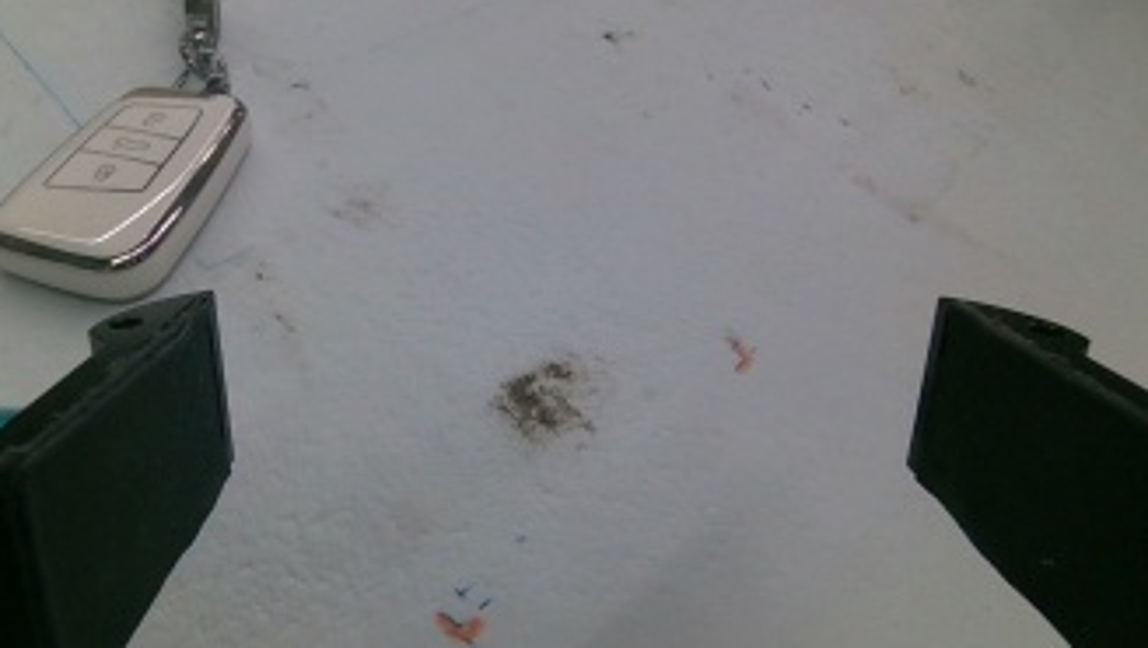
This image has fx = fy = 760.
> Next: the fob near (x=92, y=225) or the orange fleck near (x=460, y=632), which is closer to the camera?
The orange fleck is closest.
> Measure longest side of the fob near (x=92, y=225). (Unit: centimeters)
My estimate is 6.7 cm.
